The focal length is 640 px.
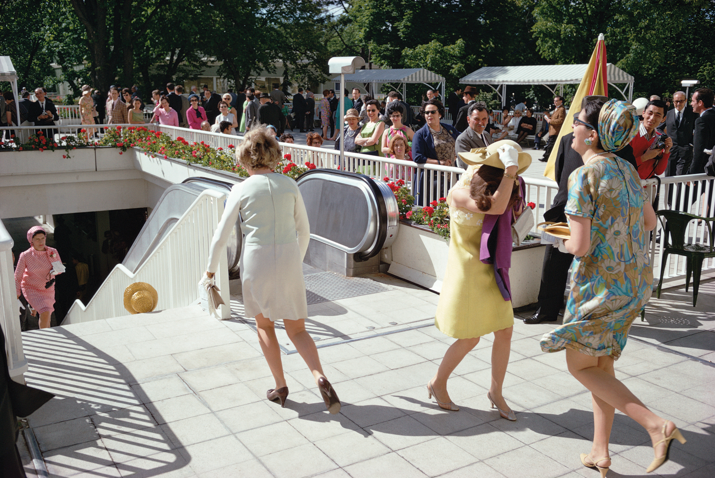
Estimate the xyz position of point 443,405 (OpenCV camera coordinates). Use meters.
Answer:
(0.55, 1.05, 4.08)

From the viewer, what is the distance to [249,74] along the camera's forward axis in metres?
38.2

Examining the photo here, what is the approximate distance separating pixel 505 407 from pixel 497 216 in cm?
121

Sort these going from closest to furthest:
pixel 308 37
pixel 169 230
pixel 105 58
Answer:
pixel 169 230, pixel 105 58, pixel 308 37

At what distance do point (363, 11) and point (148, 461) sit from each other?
123 feet

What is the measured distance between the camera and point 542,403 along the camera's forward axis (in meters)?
4.19

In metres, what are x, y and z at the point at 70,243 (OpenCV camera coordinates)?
(-11.65, 0.20, 26.14)

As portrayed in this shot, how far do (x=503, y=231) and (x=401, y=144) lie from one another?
5.13m

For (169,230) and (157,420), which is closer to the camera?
(157,420)

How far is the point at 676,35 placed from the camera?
3797 cm

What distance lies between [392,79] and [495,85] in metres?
10.3

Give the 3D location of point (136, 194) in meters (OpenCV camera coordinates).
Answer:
(-6.66, -1.33, 19.42)

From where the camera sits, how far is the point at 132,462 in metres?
3.50

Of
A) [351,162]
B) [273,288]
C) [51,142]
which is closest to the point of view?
[273,288]

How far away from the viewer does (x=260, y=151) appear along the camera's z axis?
13.0 ft

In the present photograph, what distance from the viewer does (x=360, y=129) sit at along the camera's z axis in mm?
9972

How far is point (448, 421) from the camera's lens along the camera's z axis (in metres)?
3.95

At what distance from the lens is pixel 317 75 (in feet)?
140

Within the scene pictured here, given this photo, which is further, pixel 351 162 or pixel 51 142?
pixel 51 142

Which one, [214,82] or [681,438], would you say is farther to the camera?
[214,82]

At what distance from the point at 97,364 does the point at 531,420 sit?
316cm

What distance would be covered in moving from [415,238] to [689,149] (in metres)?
5.57

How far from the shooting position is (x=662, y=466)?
133 inches
